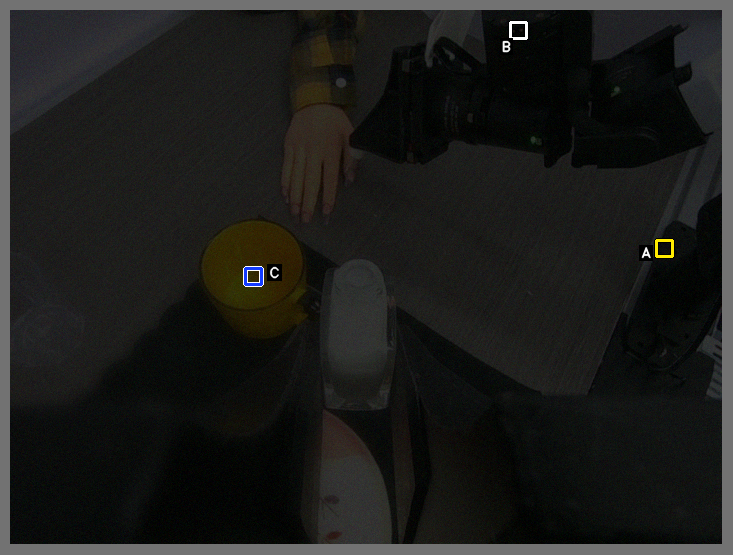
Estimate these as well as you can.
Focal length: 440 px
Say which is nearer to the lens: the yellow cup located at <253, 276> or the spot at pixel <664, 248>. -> The yellow cup located at <253, 276>.
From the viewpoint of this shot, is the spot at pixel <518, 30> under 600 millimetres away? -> Yes.
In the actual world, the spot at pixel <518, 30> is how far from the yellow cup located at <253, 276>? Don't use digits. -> Three hundred ten millimetres.
